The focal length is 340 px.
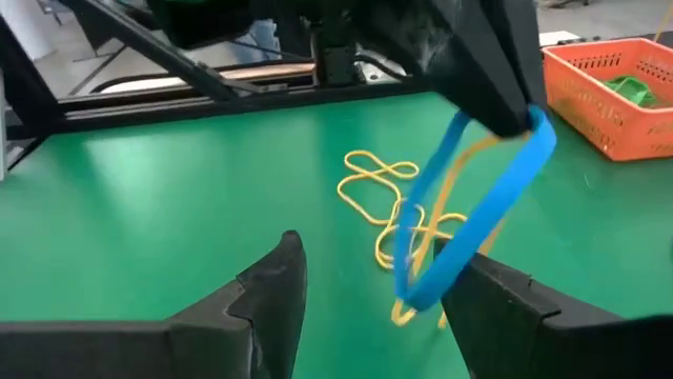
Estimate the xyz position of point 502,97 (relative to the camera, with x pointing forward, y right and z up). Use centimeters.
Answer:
(9.9, 4.7, 2.7)

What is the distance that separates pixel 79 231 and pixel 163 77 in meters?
0.285

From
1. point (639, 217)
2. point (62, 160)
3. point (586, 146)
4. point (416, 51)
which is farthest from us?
point (62, 160)

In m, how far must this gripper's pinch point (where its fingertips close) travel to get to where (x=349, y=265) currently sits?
0.129

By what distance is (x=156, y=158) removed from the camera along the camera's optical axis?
13.79 inches

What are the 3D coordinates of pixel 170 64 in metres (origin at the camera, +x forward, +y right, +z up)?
(0.371, -0.187, 0.138)

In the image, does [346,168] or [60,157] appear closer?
[346,168]

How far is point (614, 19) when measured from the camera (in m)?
3.082

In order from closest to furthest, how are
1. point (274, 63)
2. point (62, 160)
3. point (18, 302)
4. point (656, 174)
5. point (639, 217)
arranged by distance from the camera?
1. point (18, 302)
2. point (639, 217)
3. point (656, 174)
4. point (62, 160)
5. point (274, 63)

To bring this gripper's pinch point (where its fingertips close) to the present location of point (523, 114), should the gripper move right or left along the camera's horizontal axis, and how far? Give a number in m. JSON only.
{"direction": "right", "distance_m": 0.043}

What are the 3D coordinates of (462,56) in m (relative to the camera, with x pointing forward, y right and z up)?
(0.100, 0.036, 0.040)

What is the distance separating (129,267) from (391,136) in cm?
25.8

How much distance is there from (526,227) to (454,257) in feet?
0.668

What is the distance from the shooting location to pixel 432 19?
103 mm

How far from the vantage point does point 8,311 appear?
0.728 ft

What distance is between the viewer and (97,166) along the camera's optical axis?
345 mm

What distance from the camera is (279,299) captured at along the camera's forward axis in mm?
75

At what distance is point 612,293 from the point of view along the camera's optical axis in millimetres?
206

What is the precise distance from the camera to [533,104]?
10.0 centimetres

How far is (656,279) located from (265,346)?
0.843ft

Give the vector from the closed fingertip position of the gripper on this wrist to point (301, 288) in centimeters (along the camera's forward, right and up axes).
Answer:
(-1.0, -2.2, -1.0)

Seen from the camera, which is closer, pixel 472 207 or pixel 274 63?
pixel 472 207

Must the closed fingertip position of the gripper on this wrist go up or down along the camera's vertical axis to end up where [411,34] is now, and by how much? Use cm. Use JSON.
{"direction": "up", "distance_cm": 7.1}

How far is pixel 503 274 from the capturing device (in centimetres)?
7.9

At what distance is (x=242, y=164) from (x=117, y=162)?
5.34 inches

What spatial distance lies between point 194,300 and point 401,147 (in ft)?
0.740

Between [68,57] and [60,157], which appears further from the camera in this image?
[68,57]
